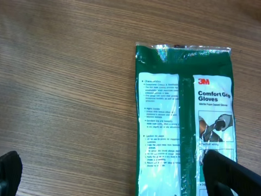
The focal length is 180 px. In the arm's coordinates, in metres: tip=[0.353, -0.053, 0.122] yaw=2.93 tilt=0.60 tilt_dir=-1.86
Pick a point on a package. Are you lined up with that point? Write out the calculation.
Package: at (184, 119)
Where the gripper would land if lowered vertically: (107, 139)
Offset right in the picture ≈ 0.097 m
Offset up in the picture ≈ 0.026 m
Picture right, in the arm's axes = (cos(yaw), sin(yaw)) = (cos(2.93), sin(2.93)) = (-0.978, 0.210)
Picture up, in the arm's axes = (-sin(yaw), cos(yaw)) = (-0.210, -0.978)
Move = offset right × picture right + offset up × picture up = 0.097 × (-0.978, 0.210) + 0.026 × (-0.210, -0.978) = (-0.100, -0.005) m
Goal = tip + move = (0.353, -0.053) + (-0.100, -0.005) = (0.253, -0.058) m
Distance to move = √((-0.100)² + (-0.005)²) = 0.100 m
Lined up (within 0.02 m)? 0.100 ≥ 0.02, so no
